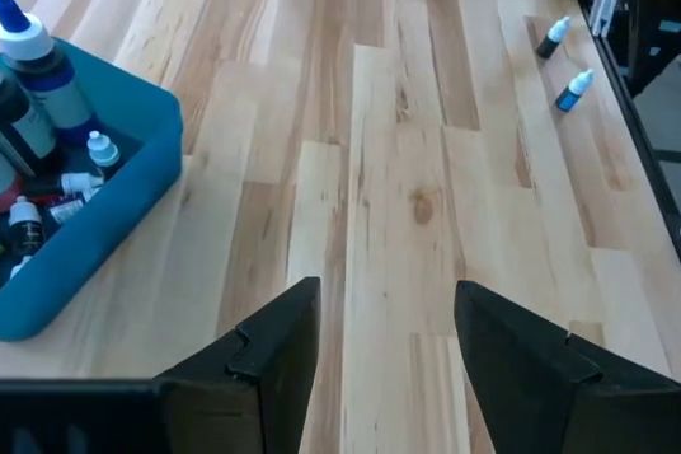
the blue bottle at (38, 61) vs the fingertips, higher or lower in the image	higher
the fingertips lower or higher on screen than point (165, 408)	higher
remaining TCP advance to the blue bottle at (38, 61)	187 millimeters
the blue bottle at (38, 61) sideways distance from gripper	left by 218 millimeters
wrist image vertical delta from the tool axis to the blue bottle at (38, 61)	up by 68 millimeters
